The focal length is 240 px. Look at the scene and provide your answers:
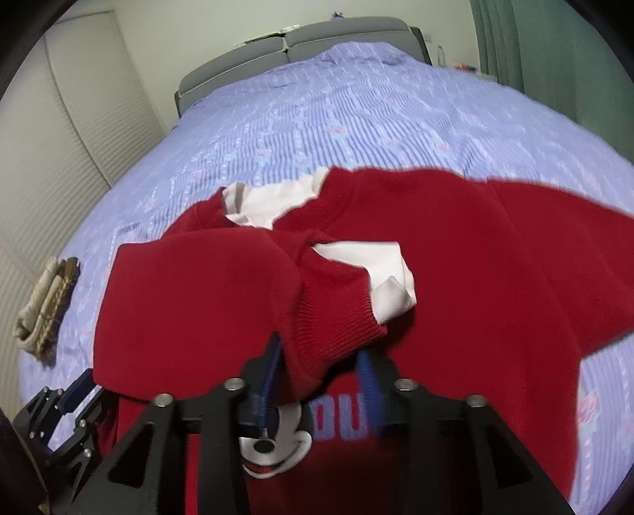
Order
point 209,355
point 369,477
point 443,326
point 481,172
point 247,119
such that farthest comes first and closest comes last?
point 247,119, point 481,172, point 209,355, point 443,326, point 369,477

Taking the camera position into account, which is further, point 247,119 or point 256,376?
point 247,119

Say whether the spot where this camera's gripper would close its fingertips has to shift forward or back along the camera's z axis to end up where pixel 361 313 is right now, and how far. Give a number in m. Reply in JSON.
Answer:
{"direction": "back", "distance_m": 0.031}

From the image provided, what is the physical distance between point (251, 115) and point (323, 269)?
0.55 meters

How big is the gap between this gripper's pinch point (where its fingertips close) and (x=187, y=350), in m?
0.09

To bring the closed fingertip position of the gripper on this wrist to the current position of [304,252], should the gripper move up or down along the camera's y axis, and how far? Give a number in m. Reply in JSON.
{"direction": "up", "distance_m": 0.047}

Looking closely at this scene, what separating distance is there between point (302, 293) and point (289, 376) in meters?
0.04

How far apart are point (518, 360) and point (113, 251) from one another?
1.458ft

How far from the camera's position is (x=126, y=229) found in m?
0.28

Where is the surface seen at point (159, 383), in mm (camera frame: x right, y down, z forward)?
(-108, 74, 125)

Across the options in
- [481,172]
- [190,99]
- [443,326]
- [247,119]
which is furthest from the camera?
[190,99]

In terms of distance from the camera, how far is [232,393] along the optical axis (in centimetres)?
6.9

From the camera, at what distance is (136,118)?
1.29 meters

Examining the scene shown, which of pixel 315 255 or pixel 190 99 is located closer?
pixel 315 255

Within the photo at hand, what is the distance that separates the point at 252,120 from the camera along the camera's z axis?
432 millimetres

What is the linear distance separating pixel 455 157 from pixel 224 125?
1.833 ft

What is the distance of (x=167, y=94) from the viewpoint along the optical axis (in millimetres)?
1383

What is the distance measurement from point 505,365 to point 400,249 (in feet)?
0.30

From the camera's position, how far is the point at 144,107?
1.34 meters

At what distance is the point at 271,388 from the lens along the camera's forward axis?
7.8 centimetres

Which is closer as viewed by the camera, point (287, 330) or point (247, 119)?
point (287, 330)

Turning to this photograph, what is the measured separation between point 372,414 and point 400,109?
1.238ft

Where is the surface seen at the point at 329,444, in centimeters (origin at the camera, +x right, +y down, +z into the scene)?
(0.4, 8.2, 9.5)

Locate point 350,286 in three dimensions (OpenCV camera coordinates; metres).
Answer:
(0.014, 0.006, 0.108)

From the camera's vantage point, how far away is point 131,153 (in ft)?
4.32

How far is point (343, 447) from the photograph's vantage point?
0.09 meters

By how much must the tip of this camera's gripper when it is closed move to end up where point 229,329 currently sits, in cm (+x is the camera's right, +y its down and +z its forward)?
(-5.5, -0.2, 0.6)
